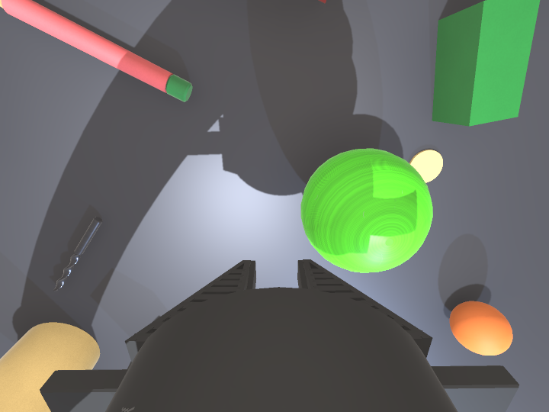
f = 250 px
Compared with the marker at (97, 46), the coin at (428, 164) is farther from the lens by forty-five millimetres.
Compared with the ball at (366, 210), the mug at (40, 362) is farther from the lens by seventy-seven millimetres.
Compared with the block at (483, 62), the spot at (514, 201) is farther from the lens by seventy millimetres.
